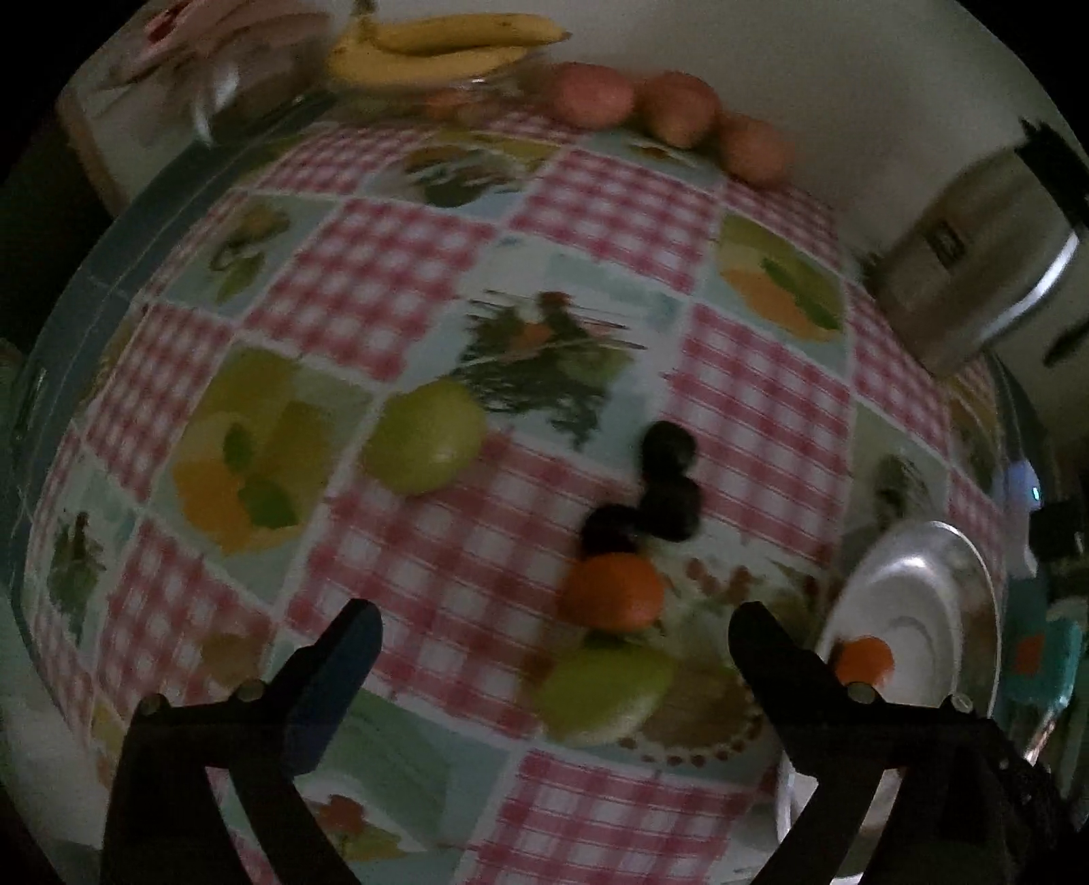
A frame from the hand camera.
After img = np.fliplr(img), which side of the green fruit seen at x=429, y=434 is the orange seen at x=610, y=591 on, left or right? left
Which side of the orange seen at x=610, y=591 is the inner side, facing the green fruit seen at x=429, y=434, in the image, right or left? left
Reading the picture downward from its upper edge, which comes last, the green fruit seen at x=429, y=434 or the orange seen at x=610, y=591? the orange
